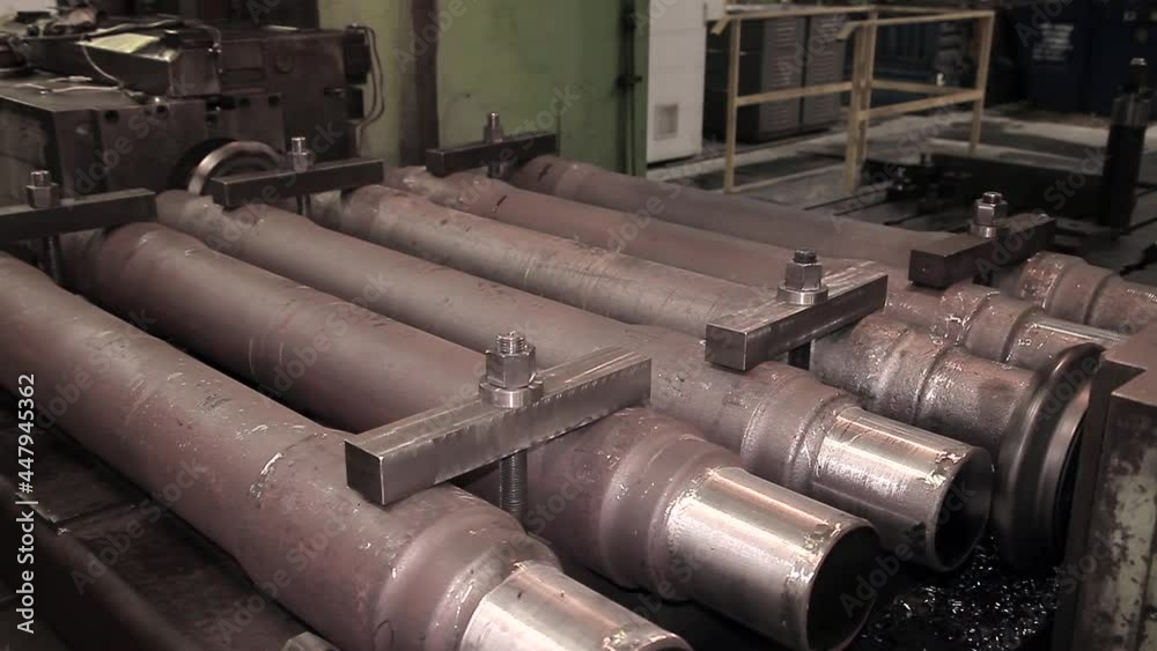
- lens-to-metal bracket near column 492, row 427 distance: 4.9 ft.
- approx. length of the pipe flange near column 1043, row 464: 0.8 ft.
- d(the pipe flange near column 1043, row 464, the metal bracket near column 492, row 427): 1.9 ft.
